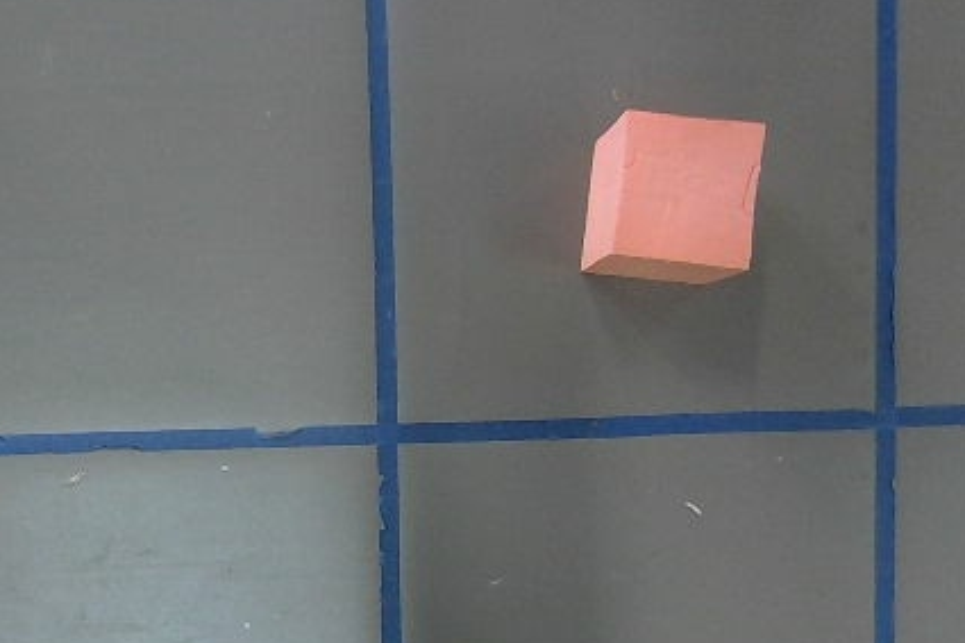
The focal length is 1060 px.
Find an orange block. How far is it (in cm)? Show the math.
Location: (675, 178)
Edge pixels: (591, 189), (751, 206)
Span in pixels = sqrt((751 - 591)^2 + (206 - 189)^2) = 161 px
True span ≈ 7.2 cm
Depth = focal length * true span / span in pixels = 1060 * 7.2 / 161 = 47.4 cm
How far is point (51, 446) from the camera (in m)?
0.520
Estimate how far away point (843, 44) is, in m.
0.504
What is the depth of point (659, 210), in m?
0.448
